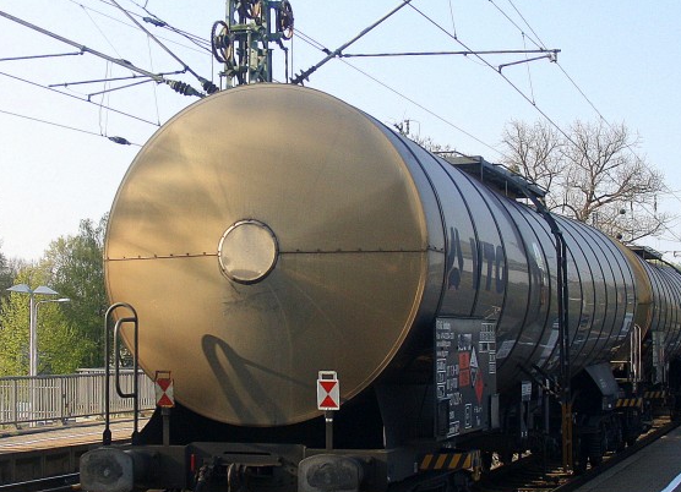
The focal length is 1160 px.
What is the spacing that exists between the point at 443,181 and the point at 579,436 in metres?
8.13

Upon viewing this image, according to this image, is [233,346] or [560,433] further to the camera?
[560,433]

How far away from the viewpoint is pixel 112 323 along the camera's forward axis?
9092 mm

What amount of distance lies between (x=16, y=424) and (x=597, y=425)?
1267cm

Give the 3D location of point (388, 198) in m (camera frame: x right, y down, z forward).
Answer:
(0.34, -0.34, 8.51)

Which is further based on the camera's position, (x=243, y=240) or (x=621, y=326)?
(x=621, y=326)

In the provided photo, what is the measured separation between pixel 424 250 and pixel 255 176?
1.36m

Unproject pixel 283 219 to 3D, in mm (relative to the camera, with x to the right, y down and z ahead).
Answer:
(-420, -192, 8526)

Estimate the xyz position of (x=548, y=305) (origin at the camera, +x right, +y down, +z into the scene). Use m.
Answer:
(2.26, 0.66, 13.01)

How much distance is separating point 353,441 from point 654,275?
14526 millimetres

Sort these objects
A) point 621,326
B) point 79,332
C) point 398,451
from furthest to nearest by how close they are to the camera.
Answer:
point 79,332, point 621,326, point 398,451

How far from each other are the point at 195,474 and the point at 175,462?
20 cm

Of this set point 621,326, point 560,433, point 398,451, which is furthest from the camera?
point 621,326

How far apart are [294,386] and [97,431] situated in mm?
15331

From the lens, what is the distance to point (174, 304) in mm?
8810

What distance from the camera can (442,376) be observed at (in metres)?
8.75

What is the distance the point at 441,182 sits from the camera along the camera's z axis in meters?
9.55

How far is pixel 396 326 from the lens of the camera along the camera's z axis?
8.36 metres

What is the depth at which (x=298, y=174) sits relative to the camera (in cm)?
857

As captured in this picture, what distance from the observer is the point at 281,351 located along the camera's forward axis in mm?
8533

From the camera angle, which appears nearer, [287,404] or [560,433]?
[287,404]

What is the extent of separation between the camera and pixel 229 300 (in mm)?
8608

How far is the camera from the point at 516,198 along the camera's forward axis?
45.8 feet
